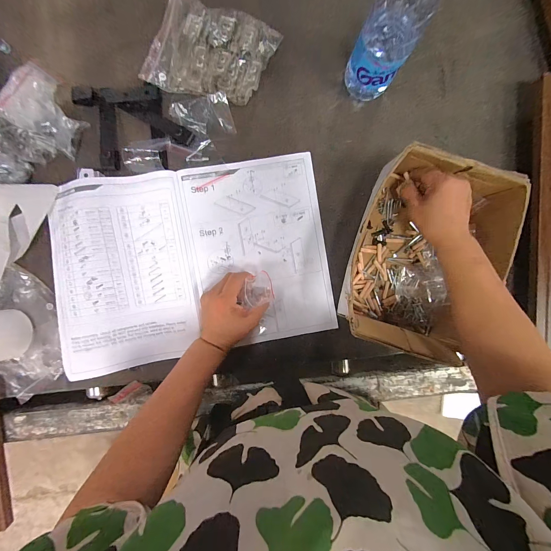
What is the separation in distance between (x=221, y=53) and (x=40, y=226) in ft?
1.201

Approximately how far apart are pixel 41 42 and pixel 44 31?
0.70 inches

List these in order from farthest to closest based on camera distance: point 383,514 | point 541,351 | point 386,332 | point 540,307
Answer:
1. point 540,307
2. point 386,332
3. point 541,351
4. point 383,514

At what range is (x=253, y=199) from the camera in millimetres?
409

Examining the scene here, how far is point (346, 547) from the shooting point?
13.8 centimetres

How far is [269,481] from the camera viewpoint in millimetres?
183

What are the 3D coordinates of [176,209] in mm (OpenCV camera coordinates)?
(-151, -101, 396)

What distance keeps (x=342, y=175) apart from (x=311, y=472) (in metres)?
0.394

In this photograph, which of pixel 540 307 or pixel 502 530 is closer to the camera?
pixel 502 530

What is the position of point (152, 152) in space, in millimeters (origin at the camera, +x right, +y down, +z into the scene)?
(-188, -187, 396)

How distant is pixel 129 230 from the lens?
39.6 centimetres

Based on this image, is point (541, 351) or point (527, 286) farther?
point (527, 286)

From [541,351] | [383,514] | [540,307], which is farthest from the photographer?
[540,307]

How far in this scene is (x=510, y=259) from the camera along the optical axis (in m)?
0.343

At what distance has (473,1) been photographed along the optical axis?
1.333 ft

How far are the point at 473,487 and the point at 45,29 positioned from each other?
752 mm

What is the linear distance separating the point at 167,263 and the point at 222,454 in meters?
0.278

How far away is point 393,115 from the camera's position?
421 millimetres

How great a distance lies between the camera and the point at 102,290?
0.384m

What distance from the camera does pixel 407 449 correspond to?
7.87 inches

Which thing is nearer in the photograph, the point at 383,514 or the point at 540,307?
the point at 383,514

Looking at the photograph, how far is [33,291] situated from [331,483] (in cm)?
48.0

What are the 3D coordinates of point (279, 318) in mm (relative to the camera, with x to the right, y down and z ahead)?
(6, 69, 416)
